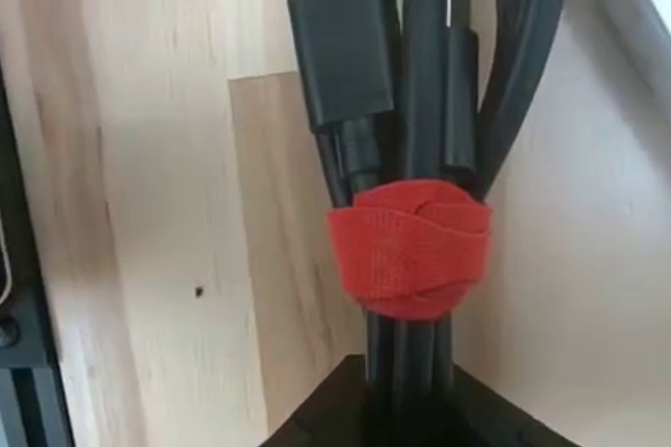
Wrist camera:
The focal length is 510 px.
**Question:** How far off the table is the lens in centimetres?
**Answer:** 9.7

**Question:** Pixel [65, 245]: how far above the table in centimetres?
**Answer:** 0.0

